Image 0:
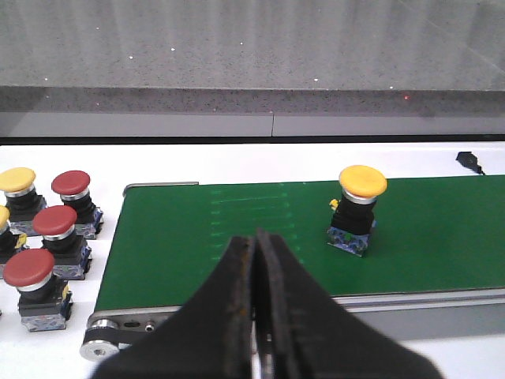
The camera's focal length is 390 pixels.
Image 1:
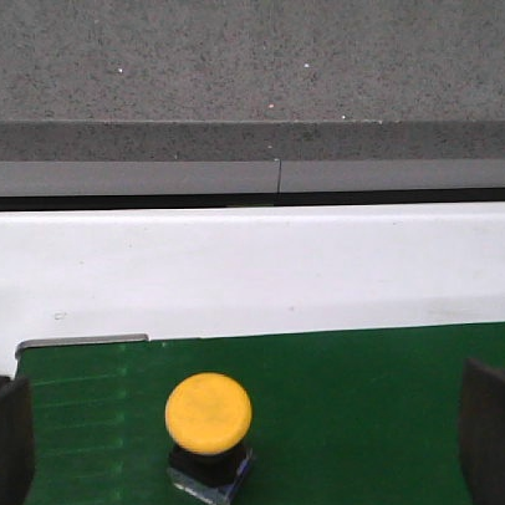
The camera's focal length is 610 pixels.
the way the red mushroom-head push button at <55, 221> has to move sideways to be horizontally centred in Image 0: right.
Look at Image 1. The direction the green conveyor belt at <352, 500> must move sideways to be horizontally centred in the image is left.
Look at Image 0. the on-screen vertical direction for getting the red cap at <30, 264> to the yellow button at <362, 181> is up
